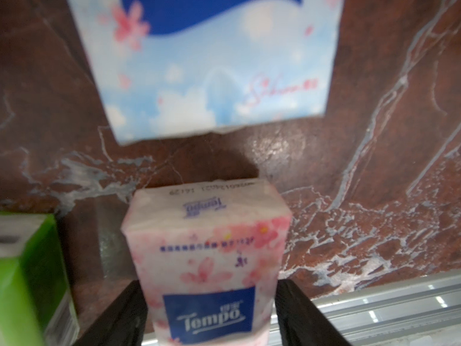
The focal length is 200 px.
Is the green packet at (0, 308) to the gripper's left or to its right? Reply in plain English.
To center on the green packet at (0, 308), the arm must translate left.
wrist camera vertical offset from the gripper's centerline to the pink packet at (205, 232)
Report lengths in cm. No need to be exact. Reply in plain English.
In the gripper's frame, the pink packet at (205, 232) sits relative to its pointing line, up or down, at 5 centimetres up.
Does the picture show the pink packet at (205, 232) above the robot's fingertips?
Yes.
